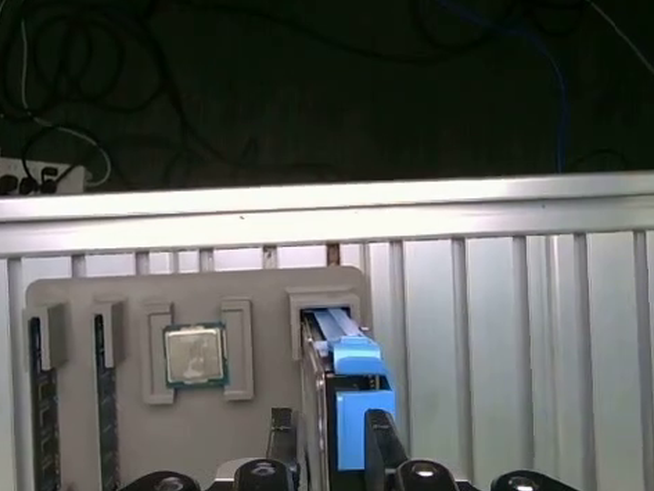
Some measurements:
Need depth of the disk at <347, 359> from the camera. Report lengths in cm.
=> 18.6 centimeters
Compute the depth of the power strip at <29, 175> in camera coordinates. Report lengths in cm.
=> 114.4 centimeters
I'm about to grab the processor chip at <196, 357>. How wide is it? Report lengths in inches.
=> 1.4 inches
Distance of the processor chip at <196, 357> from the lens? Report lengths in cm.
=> 32.3 centimeters
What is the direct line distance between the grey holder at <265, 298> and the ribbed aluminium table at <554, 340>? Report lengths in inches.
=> 7.4 inches
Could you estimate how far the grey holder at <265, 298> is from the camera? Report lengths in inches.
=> 13.3 inches
